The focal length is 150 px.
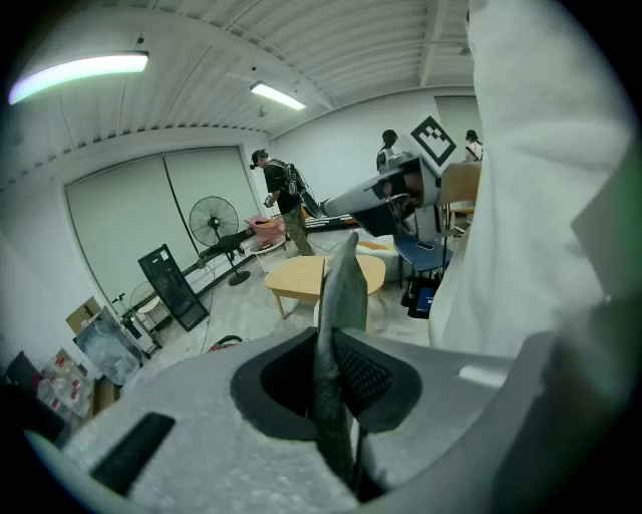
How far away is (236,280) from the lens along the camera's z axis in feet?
7.901

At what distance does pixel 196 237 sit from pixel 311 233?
8.078 ft

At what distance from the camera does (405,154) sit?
0.499 feet

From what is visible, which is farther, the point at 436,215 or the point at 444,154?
the point at 436,215

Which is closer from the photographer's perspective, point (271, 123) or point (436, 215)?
point (436, 215)

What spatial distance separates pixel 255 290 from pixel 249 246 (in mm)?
1518

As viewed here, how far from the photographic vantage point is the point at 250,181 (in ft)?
11.052

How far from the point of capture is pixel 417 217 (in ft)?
0.577

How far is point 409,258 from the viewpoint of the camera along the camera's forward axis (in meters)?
1.075

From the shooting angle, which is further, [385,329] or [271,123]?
[271,123]

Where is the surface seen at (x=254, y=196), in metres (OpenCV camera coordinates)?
(-1.701, -1.457, 3.548)

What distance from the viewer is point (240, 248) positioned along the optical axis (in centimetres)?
300.7

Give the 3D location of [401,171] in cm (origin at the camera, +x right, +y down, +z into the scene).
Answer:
(9.5, -9.7, 15.4)

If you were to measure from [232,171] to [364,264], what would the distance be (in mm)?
3654

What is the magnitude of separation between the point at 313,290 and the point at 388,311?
71.1 centimetres

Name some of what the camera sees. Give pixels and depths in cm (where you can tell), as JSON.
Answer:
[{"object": "standing fan", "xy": [213, 216], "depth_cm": 206.1}, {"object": "thin grey textured sheet", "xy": [346, 291]}]

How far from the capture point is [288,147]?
3.543 m

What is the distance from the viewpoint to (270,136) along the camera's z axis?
11.398 feet
